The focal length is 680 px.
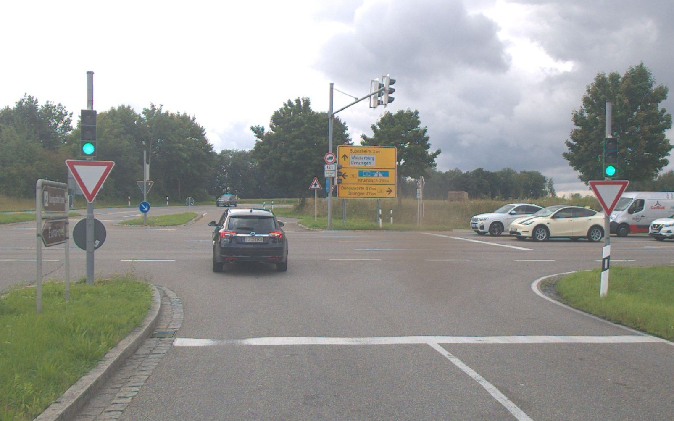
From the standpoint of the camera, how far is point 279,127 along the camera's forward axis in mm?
66246

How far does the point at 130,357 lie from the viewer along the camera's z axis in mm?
7150

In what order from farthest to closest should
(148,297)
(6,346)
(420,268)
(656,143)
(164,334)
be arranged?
(656,143) → (420,268) → (148,297) → (164,334) → (6,346)

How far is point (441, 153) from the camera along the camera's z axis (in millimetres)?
56544

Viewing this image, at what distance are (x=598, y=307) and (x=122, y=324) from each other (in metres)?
7.68

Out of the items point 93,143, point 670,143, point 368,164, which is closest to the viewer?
point 368,164

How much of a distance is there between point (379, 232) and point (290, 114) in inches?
1425

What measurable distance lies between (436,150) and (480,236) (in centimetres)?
2419

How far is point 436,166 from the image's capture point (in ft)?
187

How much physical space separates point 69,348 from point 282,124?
61.8 m

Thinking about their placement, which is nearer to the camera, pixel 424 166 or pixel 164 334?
pixel 164 334

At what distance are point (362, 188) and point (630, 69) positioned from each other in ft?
80.5

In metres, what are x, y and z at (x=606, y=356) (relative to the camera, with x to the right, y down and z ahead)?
(3.03, 1.56, 7.59)

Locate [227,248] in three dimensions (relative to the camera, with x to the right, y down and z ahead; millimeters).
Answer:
(-2500, 821, 15618)

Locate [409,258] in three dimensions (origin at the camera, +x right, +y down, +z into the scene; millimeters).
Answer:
(2217, 1412, 20871)

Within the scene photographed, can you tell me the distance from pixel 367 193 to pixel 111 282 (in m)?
25.7

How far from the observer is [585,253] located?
78.8 ft

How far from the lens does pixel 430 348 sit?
26.0 feet

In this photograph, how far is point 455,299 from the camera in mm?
12630

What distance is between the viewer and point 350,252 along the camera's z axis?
890 inches

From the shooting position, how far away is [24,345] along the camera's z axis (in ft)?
21.2

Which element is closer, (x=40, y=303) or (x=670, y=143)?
(x=40, y=303)

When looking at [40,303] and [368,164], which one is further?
[368,164]
